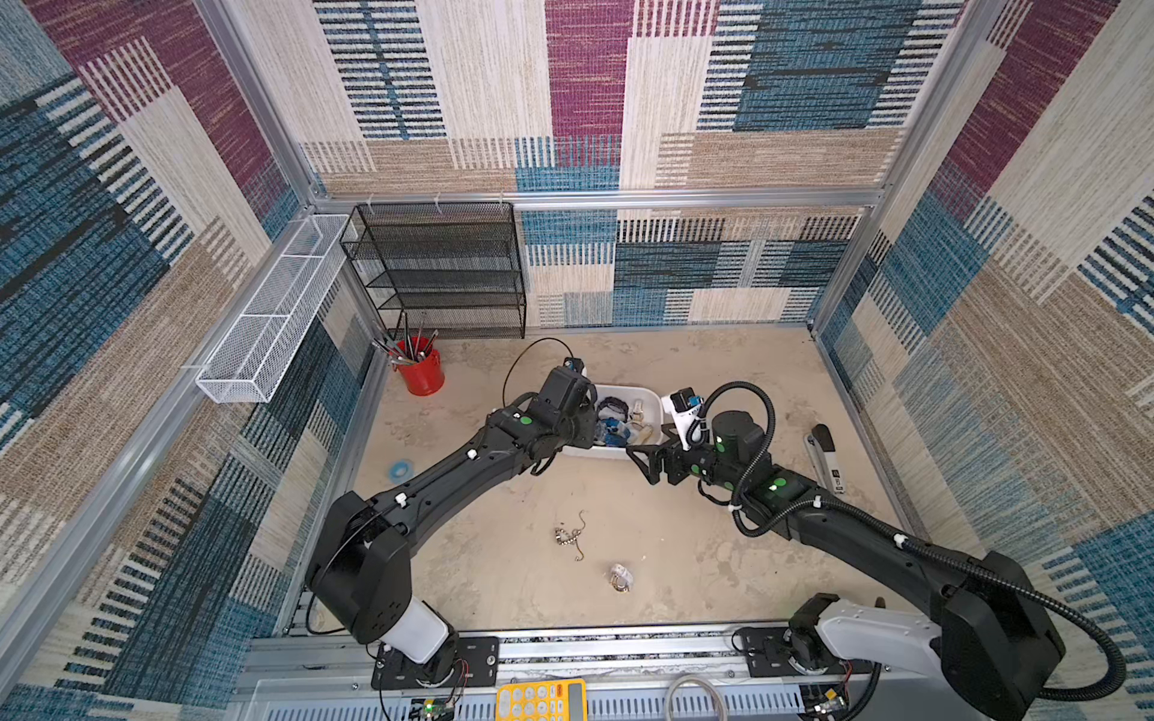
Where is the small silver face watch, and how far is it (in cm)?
(621, 581), 78.8 cm
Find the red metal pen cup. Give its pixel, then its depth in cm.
(424, 376), 106.6 cm
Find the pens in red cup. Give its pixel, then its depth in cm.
(410, 354), 106.6 cm
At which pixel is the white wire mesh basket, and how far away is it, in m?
(250, 357), 0.722 m
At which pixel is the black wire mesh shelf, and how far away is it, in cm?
(441, 267), 110.9 cm
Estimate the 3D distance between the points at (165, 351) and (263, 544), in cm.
38.0
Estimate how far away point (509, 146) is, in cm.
88.4
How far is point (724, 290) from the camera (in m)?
1.188
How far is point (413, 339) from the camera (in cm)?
106.2
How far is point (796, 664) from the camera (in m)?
0.734
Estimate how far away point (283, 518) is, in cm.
86.2
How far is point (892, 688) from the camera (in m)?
0.725
